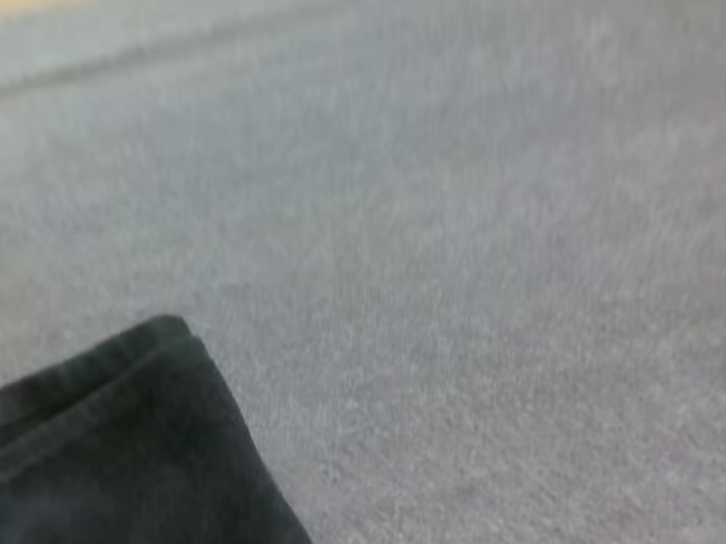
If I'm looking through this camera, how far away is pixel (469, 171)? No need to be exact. 47 cm
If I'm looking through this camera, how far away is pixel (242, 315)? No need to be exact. 43 cm
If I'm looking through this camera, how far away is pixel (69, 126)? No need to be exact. 50 cm
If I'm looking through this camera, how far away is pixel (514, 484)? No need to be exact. 39 cm
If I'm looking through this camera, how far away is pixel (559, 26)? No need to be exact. 52 cm
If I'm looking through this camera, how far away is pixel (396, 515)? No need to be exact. 38 cm
